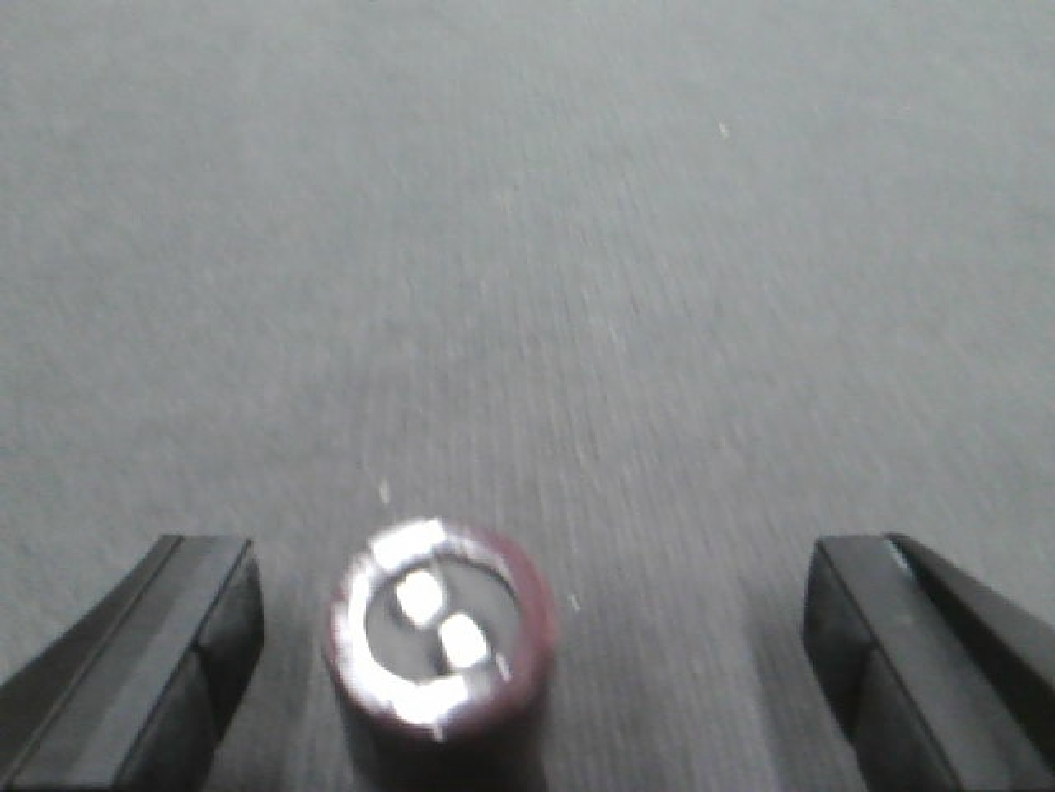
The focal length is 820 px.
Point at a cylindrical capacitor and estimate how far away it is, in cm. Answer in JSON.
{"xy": [440, 642], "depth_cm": 9.2}
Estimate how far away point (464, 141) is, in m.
0.268
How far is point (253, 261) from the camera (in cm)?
23.5
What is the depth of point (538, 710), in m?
0.097
